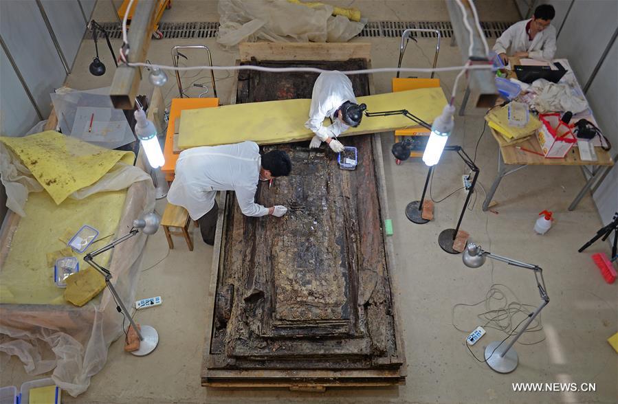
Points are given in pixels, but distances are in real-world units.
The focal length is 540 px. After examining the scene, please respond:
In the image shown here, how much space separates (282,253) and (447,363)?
1.59m

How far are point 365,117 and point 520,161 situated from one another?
1.49 meters

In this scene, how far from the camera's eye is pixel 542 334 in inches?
176

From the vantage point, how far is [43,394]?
13.4ft

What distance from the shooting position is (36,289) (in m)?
4.35

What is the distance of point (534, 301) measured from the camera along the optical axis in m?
4.65

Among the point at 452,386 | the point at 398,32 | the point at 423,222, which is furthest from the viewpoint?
the point at 398,32

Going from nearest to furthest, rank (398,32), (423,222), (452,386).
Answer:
(452,386) → (423,222) → (398,32)

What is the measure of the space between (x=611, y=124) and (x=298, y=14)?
11.6 feet

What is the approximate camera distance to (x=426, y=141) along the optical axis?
5.42 metres

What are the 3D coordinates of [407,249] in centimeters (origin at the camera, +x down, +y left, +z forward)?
(44, -91, 495)

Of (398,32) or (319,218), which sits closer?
(319,218)

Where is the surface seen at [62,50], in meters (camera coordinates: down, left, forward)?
(-1.73, 2.81, 6.17)

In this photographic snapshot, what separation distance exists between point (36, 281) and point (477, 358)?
3.63 metres

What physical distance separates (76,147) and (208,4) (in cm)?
309

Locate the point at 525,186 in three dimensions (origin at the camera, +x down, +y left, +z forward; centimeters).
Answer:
(-15, -215, 537)

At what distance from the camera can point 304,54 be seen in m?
5.95

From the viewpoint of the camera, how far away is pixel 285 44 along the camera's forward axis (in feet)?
19.3

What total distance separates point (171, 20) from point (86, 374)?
15.0 ft

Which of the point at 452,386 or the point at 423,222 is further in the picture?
the point at 423,222

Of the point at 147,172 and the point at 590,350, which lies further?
the point at 147,172

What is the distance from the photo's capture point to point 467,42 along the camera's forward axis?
294 cm

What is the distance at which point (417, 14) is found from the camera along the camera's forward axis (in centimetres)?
704
